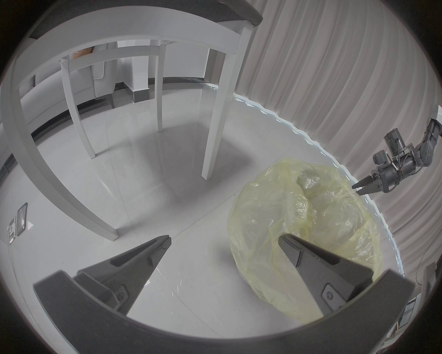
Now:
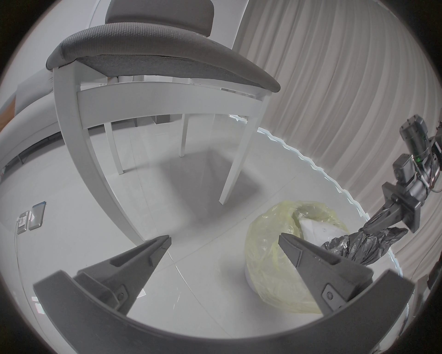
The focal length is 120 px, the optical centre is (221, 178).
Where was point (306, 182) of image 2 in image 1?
[302, 155]
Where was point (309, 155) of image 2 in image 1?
[303, 129]
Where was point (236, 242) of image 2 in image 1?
[223, 224]
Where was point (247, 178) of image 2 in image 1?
[235, 149]
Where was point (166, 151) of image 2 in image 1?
[143, 128]
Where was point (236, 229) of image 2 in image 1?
[223, 208]
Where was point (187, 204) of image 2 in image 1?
[164, 182]
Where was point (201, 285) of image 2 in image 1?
[182, 280]
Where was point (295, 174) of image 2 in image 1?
[289, 146]
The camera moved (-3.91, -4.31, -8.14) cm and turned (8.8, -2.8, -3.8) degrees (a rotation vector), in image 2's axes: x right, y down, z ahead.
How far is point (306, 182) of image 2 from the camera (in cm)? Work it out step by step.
In image 1: (302, 155)
Lens distortion: too large to triangulate
Estimated depth ~ 83.0 cm
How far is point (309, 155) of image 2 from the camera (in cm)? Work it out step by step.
In image 1: (303, 129)
Lens distortion: too large to triangulate
Estimated depth ~ 117.5 cm
